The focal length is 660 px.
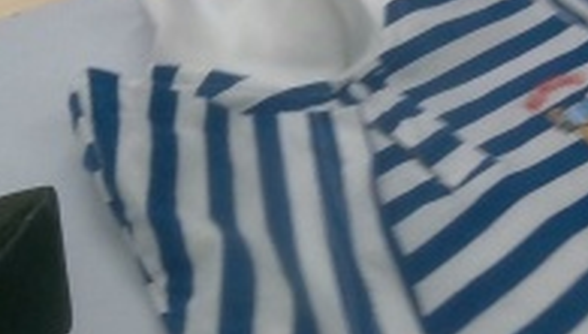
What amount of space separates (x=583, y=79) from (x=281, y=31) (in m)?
0.126

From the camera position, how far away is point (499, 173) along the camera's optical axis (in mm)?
222

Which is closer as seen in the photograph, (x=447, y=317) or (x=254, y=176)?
(x=447, y=317)

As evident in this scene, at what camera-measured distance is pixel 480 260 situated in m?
0.196

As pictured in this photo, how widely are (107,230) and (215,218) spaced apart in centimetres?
3.8

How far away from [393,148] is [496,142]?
0.039 metres

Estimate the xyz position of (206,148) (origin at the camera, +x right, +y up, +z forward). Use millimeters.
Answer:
(-27, 6, 204)

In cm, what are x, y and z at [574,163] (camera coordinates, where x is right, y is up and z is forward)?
(9.8, 0.1, 22.8)

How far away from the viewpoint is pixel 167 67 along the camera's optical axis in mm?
223

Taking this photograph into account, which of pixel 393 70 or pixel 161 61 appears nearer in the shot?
pixel 161 61

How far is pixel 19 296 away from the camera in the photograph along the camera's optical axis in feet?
0.262

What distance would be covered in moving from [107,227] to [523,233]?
128 millimetres

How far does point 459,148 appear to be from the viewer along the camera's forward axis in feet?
0.749

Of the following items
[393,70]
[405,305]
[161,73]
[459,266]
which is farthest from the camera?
[393,70]

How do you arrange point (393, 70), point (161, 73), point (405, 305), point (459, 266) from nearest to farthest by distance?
point (405, 305) → point (459, 266) → point (161, 73) → point (393, 70)

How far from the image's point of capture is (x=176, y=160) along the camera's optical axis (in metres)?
0.192

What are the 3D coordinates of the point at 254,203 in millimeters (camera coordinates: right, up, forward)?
(-12, -11, 197)

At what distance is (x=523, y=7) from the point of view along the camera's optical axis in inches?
11.43

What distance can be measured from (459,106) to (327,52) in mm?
54

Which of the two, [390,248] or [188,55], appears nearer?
[390,248]

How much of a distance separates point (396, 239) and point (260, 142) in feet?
0.181

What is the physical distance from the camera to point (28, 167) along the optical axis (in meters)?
0.211

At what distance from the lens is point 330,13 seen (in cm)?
23.9
